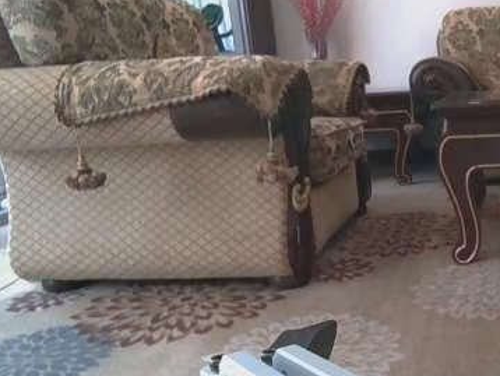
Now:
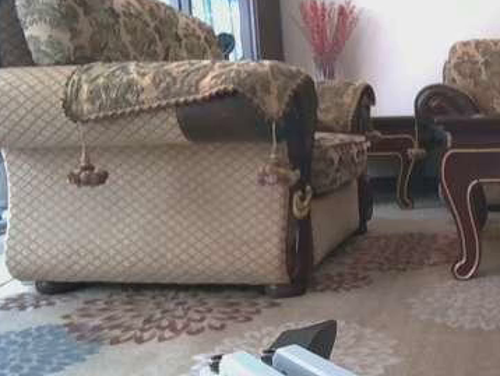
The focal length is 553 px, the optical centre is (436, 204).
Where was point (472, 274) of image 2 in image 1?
[473, 258]
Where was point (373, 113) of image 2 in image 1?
[368, 90]
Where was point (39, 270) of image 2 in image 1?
[45, 270]
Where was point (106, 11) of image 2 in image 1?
[91, 5]
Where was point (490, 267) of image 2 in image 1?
[491, 249]
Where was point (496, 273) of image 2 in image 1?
[497, 256]
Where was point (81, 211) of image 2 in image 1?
[82, 211]
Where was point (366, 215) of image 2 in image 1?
[365, 196]
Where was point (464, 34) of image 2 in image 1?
[457, 0]
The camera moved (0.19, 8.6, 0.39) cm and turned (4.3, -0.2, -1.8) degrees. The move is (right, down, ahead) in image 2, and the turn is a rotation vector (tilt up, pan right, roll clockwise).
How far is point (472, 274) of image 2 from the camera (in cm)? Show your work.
In image 1: (473, 258)
Lens distortion: small
With the camera's turn undone = (473, 258) rotated by (-4.3, 0.2, 1.8) degrees = (473, 301)
Disparity in y = 301 − 274 = 27 px
Pixels from centre = 301 − 204 = 97 px
Depth = (focal length × move down − pixels from centre × move ahead) ÷ disparity = (553 × 8.6 − 97 × 0.39) ÷ 27 = (4755.8 − 37.83) ÷ 27 = 4717.97 ÷ 27 = 174.7 cm
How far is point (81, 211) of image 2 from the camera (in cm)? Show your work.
In image 1: (82, 211)
Lens distortion: small
With the camera's turn undone = (82, 211) rotated by (-4.3, 0.2, 1.8) degrees = (83, 241)
Disparity in y = 241 − 211 = 30 px
Pixels from centre = 241 − 204 = 37 px
Depth = (focal length × move down − pixels from centre × move ahead) ÷ disparity = (553 × 8.6 − 37 × 0.39) ÷ 30 = (4755.8 − 14.43) ÷ 30 = 4741.37 ÷ 30 = 158.0 cm
